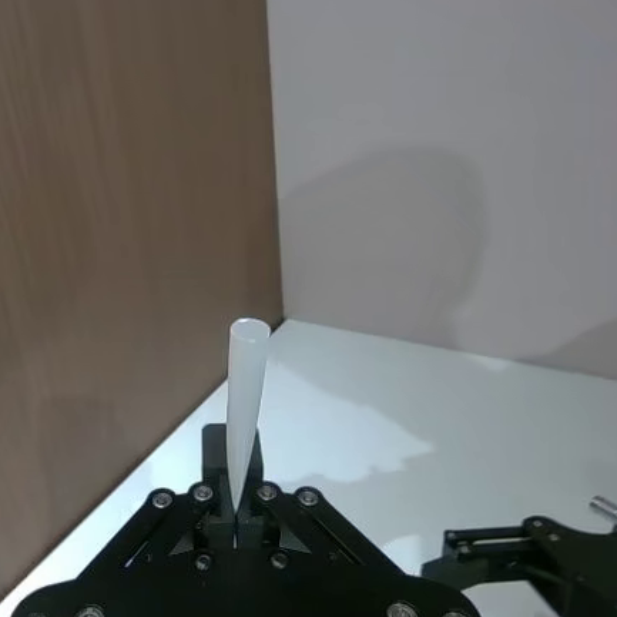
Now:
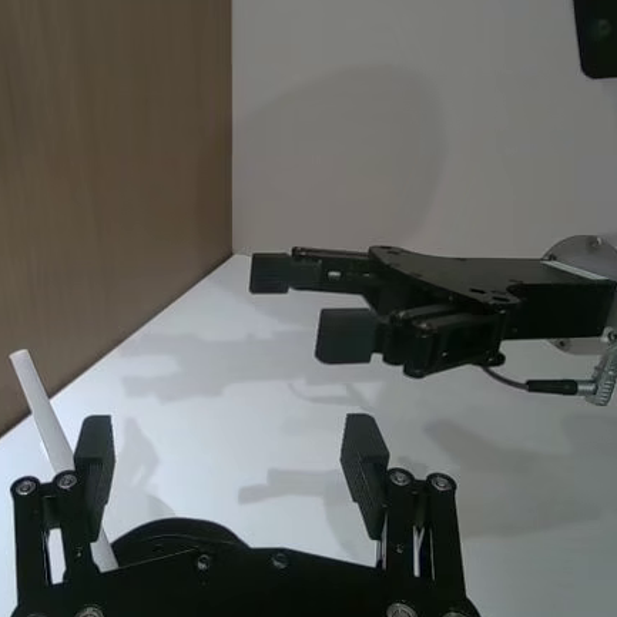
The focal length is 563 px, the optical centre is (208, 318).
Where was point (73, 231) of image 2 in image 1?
[132, 333]
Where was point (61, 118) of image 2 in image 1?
[119, 238]
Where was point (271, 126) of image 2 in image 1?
[314, 203]
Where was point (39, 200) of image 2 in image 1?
[101, 313]
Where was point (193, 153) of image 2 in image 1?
[240, 237]
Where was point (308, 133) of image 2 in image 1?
[351, 209]
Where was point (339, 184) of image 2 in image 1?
[384, 256]
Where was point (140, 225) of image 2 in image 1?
[193, 314]
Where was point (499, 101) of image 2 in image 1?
[539, 179]
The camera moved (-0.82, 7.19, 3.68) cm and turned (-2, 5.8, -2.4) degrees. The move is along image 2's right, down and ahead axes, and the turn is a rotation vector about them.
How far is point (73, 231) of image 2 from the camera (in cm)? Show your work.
Same point in image 1: (132, 333)
Lens distortion: small
Without the rotation = (132, 333) rotated by (2, -5.8, 2.4) degrees = (73, 309)
Disparity in y = 309 - 231 = 78 px
Pixels from centre = 309 - 318 = -9 px
Depth = (focal length * move down - pixels from centre * move ahead) / disparity = (563 * 7.19 - (-9) * 3.68) / 78 = (4047.97 - (-33.12)) / 78 = 4081.09 / 78 = 52.3 cm
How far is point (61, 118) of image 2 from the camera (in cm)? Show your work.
Same point in image 1: (119, 238)
Lens distortion: small
Without the rotation = (119, 238) rotated by (2, -5.8, 2.4) degrees = (63, 211)
Disparity in y = 211 - 118 = 93 px
Pixels from centre = 211 - 318 = -107 px
Depth = (focal length * move down - pixels from centre * move ahead) / disparity = (563 * 7.19 - (-107) * 3.68) / 93 = (4047.97 - (-393.76)) / 93 = 4441.73 / 93 = 47.8 cm
